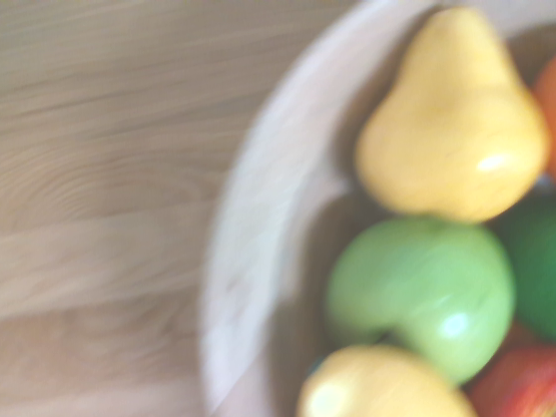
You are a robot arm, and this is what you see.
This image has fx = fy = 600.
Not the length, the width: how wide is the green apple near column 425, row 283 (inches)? Around 2.9 in.
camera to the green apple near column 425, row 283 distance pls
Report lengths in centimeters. Around 23.9 cm.
